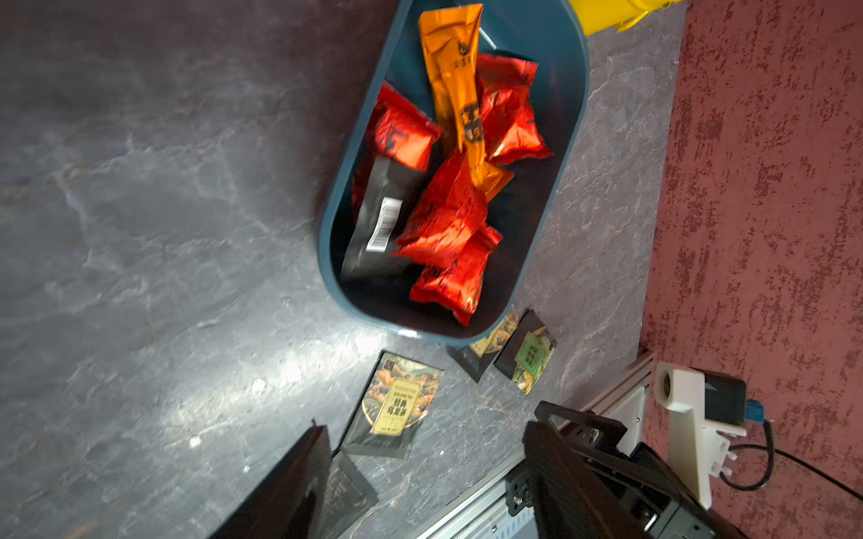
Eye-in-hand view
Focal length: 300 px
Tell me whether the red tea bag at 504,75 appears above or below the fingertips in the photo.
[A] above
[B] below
[A] above
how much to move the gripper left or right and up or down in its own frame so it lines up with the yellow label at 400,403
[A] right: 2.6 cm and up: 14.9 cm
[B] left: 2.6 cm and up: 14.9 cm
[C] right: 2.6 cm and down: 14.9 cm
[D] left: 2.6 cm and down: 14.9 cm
[D] left: 2.6 cm and down: 14.9 cm
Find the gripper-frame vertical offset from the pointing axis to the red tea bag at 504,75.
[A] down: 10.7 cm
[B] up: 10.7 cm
[B] up: 10.7 cm
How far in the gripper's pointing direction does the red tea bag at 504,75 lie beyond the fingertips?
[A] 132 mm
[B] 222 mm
[B] 222 mm
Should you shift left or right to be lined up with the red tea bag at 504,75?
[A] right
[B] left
[A] right
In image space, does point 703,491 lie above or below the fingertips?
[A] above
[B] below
[B] below
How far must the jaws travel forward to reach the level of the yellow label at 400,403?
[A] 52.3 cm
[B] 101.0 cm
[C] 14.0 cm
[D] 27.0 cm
[C] 14.0 cm
